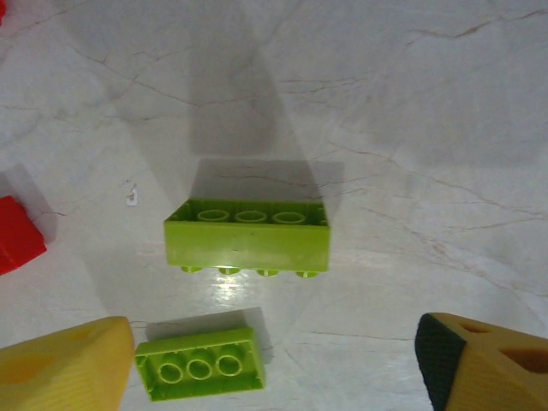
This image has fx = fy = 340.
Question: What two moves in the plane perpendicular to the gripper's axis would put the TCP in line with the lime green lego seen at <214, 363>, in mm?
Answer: left: 30 millimeters, then down: 76 millimeters

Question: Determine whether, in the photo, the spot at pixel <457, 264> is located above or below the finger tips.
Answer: above

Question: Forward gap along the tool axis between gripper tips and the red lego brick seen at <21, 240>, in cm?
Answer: 6.5 centimeters

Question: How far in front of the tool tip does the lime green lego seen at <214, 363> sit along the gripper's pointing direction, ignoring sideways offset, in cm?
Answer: 5.1 centimeters

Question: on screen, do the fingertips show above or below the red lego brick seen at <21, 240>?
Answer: below

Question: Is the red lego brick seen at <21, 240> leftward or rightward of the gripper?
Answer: left

